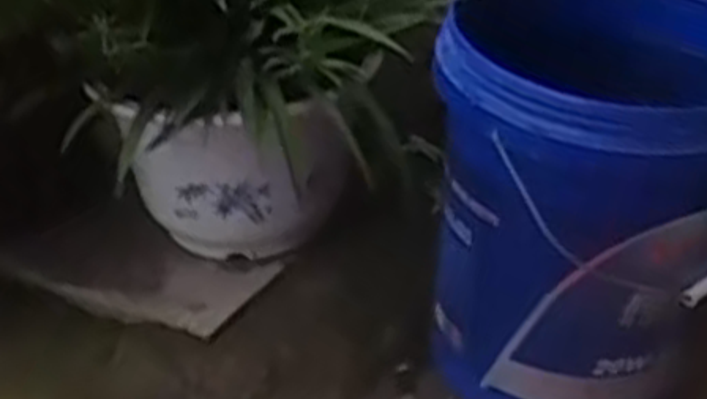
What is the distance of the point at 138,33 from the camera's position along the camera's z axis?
3.804 feet

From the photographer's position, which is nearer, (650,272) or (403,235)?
(650,272)

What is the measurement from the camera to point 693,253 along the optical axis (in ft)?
3.233

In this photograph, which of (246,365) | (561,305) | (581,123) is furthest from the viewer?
(246,365)

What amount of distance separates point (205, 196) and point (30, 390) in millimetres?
263

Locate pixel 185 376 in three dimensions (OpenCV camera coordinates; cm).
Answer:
(-16.1, 17.0, 114.8)

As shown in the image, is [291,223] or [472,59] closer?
[472,59]

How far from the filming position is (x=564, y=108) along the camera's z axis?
926 millimetres

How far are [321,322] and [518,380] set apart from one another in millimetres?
205

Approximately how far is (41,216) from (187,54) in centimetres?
29.8

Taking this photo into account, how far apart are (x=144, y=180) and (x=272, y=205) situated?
0.441 ft

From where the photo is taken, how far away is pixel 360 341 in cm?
116.6

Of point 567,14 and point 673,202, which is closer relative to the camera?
point 673,202

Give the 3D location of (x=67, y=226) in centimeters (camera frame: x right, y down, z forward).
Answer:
(-30.8, 2.9, 129.2)

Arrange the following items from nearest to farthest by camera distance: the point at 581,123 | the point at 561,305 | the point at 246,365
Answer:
1. the point at 581,123
2. the point at 561,305
3. the point at 246,365

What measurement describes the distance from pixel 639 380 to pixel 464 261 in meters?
0.195

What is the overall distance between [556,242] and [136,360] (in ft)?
1.467

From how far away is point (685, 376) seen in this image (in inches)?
42.36

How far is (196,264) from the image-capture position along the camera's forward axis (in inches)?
51.26

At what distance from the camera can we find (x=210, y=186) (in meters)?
1.228

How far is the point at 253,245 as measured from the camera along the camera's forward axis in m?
1.292

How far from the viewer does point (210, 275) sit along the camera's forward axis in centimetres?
125.7

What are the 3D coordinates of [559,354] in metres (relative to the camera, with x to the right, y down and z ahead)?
(0.186, 0.140, 1.053)
